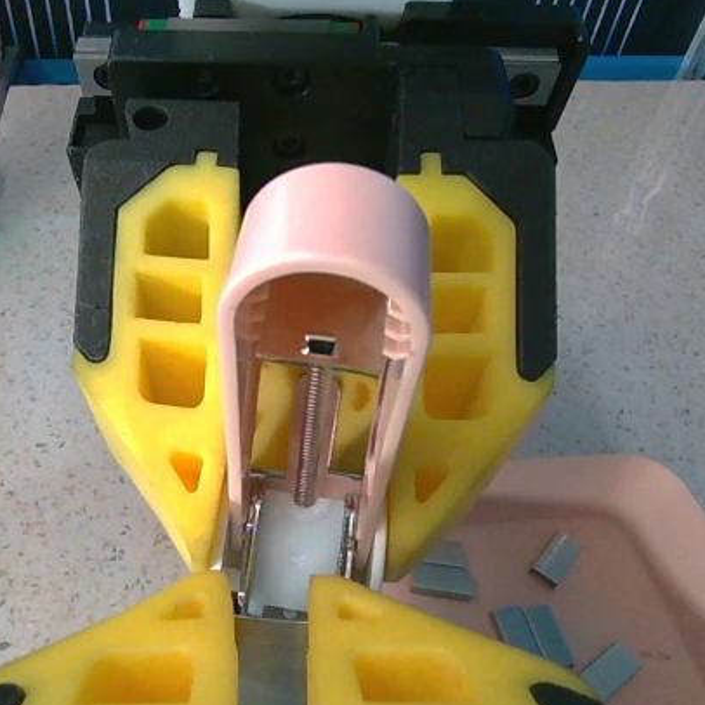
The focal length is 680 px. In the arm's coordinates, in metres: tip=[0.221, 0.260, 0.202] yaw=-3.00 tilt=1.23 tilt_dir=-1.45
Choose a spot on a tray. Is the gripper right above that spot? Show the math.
Tray: pixel (678, 527)
Going straight down, the gripper lands at: (270, 630)
Gap right in the picture ≈ 0.189 m
Gap up in the picture ≈ 0.112 m
Picture right, in the arm's axes = (cos(yaw), sin(yaw)) = (cos(-3.00), sin(-3.00)) = (-0.990, -0.141)
Picture up, in the arm's axes = (-sin(yaw), cos(yaw)) = (0.141, -0.990)
Move = gap right · picture right + gap up · picture up = 0.189 · (-0.990, -0.141) + 0.112 · (0.141, -0.990) = (-0.171, -0.138) m
New position = tip + move = (0.221, 0.260) + (-0.171, -0.138) = (0.050, 0.122) m
Distance to move = √((-0.171)² + (-0.138)²) = 0.220 m
Lined up (within 0.02 m)? 0.220 ≥ 0.02, so no
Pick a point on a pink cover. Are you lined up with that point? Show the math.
Pink cover: pixel (327, 268)
Going straight down, the gripper lands at: (270, 630)
Gap right in the picture ≈ 0.002 m
Gap up in the picture ≈ 0.012 m
Picture right, in the arm's axes = (cos(yaw), sin(yaw)) = (cos(-3.00), sin(-3.00)) = (-0.990, -0.141)
Picture up, in the arm's axes = (-sin(yaw), cos(yaw)) = (0.141, -0.990)
Move = gap right · picture right + gap up · picture up = 0.002 · (-0.990, -0.141) + 0.012 · (0.141, -0.990) = (0.000, -0.012) m
New position = tip + move = (0.221, 0.260) + (0.000, -0.012) = (0.221, 0.248) m
Distance to move = √(0.000² + (-0.012)²) = 0.012 m
Lined up (within 0.02 m)? 0.012 < 0.02, so yes
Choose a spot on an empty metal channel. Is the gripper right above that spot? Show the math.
Empty metal channel: pixel (306, 539)
Going straight down, the gripper lands at: (270, 630)
Gap right in the picture ≈ 0.006 m
Gap up in the picture ≈ 0.014 m
Picture right, in the arm's axes = (cos(yaw), sin(yaw)) = (cos(-3.00), sin(-3.00)) = (-0.990, -0.141)
Picture up, in the arm's axes = (-sin(yaw), cos(yaw)) = (0.141, -0.990)
Move = gap right · picture right + gap up · picture up = 0.006 · (-0.990, -0.141) + 0.014 · (0.141, -0.990) = (-0.004, -0.015) m
New position = tip + move = (0.221, 0.260) + (-0.004, -0.015) = (0.217, 0.245) m
Distance to move = √((-0.004)² + (-0.015)²) = 0.016 m
Lined up (within 0.02 m)? 0.016 < 0.02, so yes
